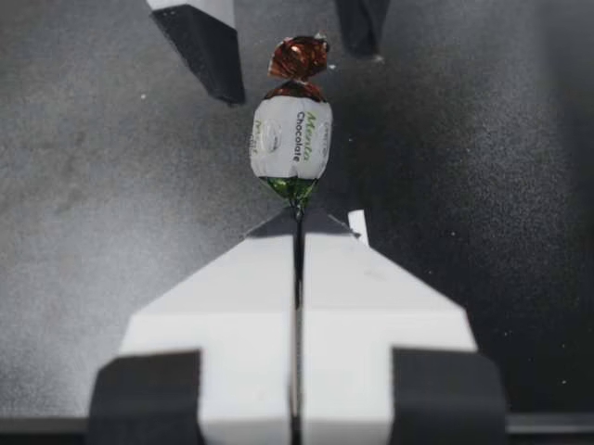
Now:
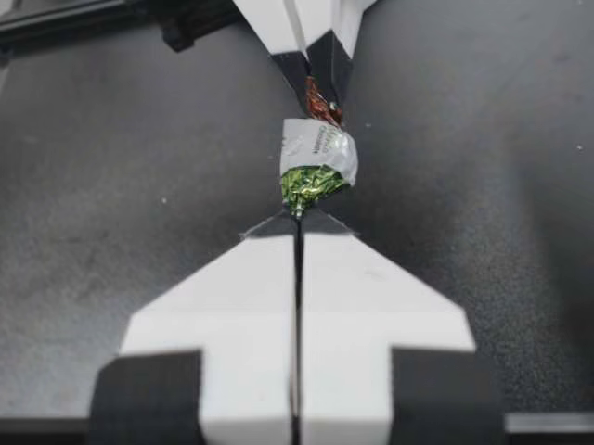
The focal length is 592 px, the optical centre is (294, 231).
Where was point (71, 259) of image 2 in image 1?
[46, 167]
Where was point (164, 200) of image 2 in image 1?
[143, 97]
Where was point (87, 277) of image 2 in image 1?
[66, 188]
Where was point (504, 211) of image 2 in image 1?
[529, 106]
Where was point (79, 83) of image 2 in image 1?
out of view
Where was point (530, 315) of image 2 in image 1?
[551, 228]
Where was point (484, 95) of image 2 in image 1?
out of view
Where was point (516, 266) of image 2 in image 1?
[539, 171]
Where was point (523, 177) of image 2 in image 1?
[554, 63]
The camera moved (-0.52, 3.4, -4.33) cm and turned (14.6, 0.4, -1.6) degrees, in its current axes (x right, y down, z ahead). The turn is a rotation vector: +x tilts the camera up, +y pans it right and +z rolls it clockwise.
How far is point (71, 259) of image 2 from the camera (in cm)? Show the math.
Match in image 1: (46, 167)
Lens distortion: small
With the camera's turn undone = (46, 167) rotated by (-14.6, -0.4, 1.6) degrees = (40, 312)
Shift in y = 312 − 259 = 53 px
Pixels from centre = 312 − 231 = 81 px
Depth = (focal length × move down − pixels from centre × move ahead) ÷ shift = (592 × 3.4 − 81 × (-4.33)) ÷ 53 = (2012.8 − (-350.73)) ÷ 53 = 2363.53 ÷ 53 = 44.6 cm
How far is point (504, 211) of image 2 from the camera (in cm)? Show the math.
Match in image 1: (529, 106)
Lens distortion: small
With the camera's turn undone = (529, 106) rotated by (-14.6, -0.4, 1.6) degrees = (521, 265)
Shift in y = 265 − 211 = 54 px
Pixels from centre = 265 − 231 = 34 px
Depth = (focal length × move down − pixels from centre × move ahead) ÷ shift = (592 × 3.4 − 34 × (-4.33)) ÷ 54 = (2012.8 − (-147.22)) ÷ 54 = 2160.02 ÷ 54 = 40.0 cm
